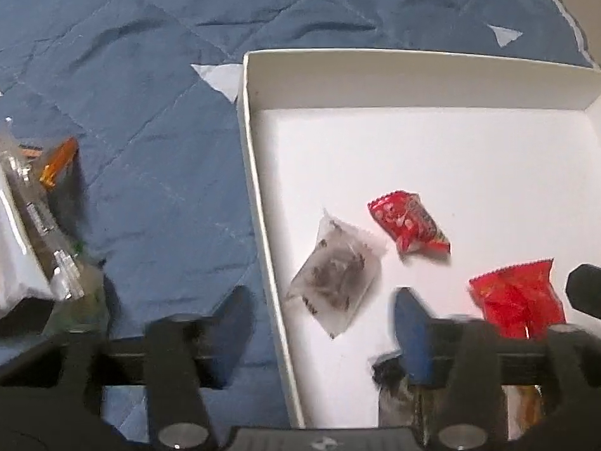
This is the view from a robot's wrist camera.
Scanning upward from the bottom edge of the image, which of the dark wrapper near (391, 379) or the larger red packet near (518, 296) do you hit last?
[A] the dark wrapper
[B] the larger red packet
[B]

If the larger red packet near (518, 296) had been mistakenly moved to exactly where the small red packet near (408, 224) is, which way would it need to go back in the image, right or left?
[A] right
[B] left
[A]

Which way would a fan aimed from the dark wrapper near (391, 379) at the larger red packet near (518, 296) push the air, right or left as seen by the camera?
[A] right
[B] left
[A]

Which way should the white shallow box near (451, 65) slide to get closer to the centre of the photo, right or left?
[A] right
[B] left
[B]

